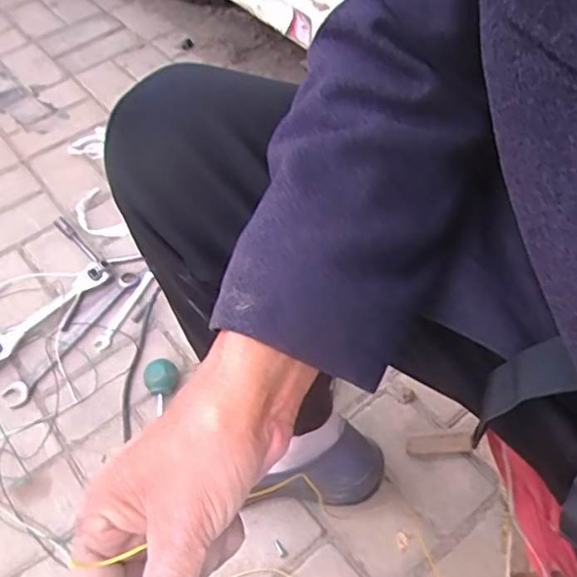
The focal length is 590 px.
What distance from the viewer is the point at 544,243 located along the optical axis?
209 millimetres

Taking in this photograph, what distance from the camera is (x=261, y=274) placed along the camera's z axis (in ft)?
0.919

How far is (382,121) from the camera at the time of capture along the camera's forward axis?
1.032 feet

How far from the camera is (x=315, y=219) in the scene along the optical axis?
0.290 m

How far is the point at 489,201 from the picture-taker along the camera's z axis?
356 mm

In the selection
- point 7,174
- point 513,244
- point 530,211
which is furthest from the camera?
point 7,174

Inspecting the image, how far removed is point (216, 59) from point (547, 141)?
4.380ft

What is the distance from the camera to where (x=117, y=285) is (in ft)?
3.083

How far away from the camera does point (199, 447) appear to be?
249 millimetres

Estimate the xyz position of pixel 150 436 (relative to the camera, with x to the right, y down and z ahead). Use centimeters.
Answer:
(-6.1, 6.6, 26.1)

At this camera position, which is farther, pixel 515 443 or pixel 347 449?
pixel 347 449

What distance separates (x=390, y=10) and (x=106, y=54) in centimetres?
125.4

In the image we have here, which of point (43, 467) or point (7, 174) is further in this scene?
point (7, 174)

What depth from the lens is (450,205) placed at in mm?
335

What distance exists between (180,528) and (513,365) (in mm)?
197

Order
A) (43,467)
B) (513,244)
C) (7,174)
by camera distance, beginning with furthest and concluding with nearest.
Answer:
(7,174)
(43,467)
(513,244)

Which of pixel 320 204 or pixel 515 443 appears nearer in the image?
pixel 320 204

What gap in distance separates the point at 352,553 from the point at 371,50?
58.8cm

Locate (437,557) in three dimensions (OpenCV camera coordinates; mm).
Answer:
(174, 314, 688)

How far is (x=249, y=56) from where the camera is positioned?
1.389 m

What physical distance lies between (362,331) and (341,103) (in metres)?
0.126

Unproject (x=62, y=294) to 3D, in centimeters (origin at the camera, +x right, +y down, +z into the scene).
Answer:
(-35.9, 1.0, 93.8)

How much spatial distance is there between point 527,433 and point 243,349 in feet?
0.672
